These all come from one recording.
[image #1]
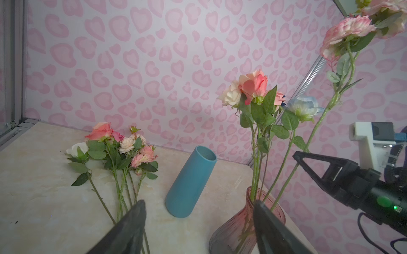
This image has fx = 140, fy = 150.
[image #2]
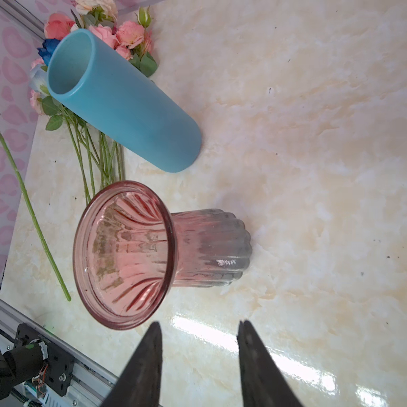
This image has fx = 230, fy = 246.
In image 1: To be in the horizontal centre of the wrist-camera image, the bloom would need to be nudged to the right.
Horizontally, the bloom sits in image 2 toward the left.
